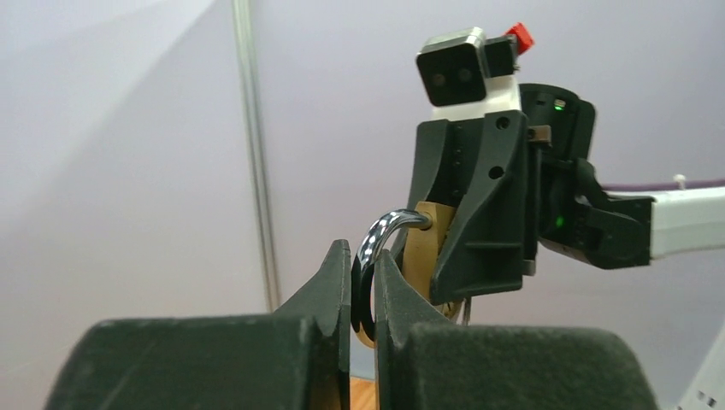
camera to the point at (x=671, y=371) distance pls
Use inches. 25.1
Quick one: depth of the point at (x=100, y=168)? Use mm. 573
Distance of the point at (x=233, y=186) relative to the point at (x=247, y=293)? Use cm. 25.1
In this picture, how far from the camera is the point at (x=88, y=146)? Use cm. 55.7
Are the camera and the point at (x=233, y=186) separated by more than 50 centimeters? Yes.
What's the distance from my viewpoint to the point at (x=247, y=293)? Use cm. 86.2
